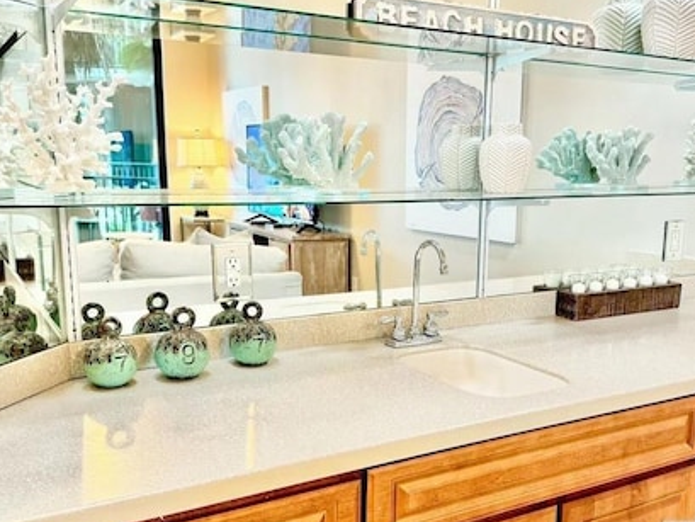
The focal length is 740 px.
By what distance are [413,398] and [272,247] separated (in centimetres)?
75

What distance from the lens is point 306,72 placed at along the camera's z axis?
2.12 m

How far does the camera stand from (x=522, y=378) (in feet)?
6.03

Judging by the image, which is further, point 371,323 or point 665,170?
point 665,170

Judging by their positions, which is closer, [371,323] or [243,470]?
[243,470]

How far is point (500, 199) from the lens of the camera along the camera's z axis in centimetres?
214

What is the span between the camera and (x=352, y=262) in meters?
2.22

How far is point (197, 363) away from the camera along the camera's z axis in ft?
5.48

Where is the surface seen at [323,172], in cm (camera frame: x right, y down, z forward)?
(-6, -23, 196)

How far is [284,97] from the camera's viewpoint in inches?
81.5

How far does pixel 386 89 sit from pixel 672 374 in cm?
123

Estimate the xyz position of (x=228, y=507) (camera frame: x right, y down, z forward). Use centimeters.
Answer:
(-19, 39, 117)

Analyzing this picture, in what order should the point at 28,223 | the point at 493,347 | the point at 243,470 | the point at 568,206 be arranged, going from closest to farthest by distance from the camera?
the point at 243,470
the point at 28,223
the point at 493,347
the point at 568,206

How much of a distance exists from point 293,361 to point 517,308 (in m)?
0.84

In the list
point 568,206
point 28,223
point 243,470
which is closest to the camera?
point 243,470

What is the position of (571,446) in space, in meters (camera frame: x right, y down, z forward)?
(0.48, 0.39, 1.51)

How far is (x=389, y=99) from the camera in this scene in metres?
2.37

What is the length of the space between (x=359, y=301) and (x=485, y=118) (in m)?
0.71

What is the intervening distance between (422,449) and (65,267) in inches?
36.6

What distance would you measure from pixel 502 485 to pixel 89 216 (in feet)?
3.57

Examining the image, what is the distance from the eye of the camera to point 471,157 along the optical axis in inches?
87.0

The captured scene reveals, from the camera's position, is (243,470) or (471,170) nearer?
(243,470)

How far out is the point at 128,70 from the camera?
1.88m
